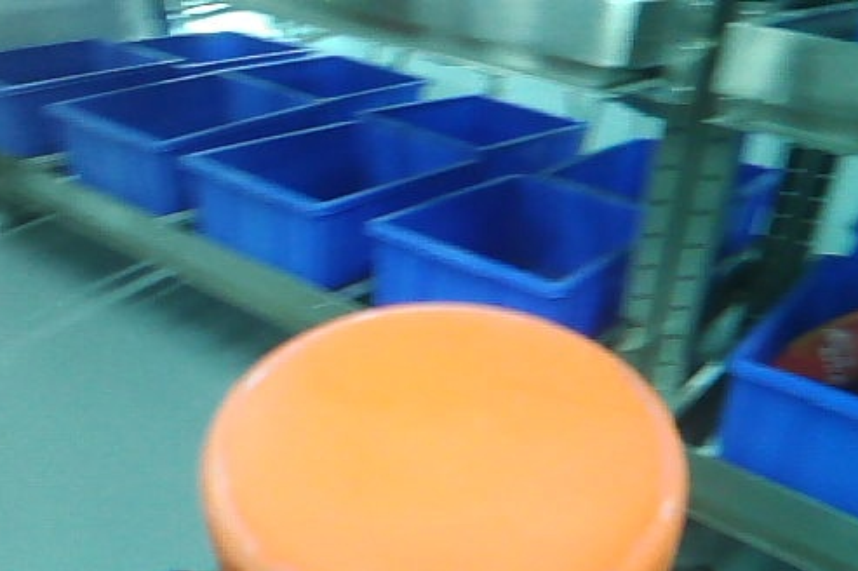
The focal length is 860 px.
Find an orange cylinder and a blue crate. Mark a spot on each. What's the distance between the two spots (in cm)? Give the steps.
Orange cylinder: pixel (442, 486), depth ~ 8.9 cm
Blue crate: pixel (289, 201), depth ~ 147.4 cm
Difference across the image ~ 39.3 cm
Depth difference = 147.4 - 8.9 = 138.5 cm
Straight-line distance = sqrt(difference across the image**2 + depth difference**2) = sqrt(39.3**2 + 138.5**2) = 144.0 cm
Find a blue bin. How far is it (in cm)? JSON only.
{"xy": [536, 244], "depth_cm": 165.3}
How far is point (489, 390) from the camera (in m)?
0.10
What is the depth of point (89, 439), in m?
1.73
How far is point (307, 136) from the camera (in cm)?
178.1
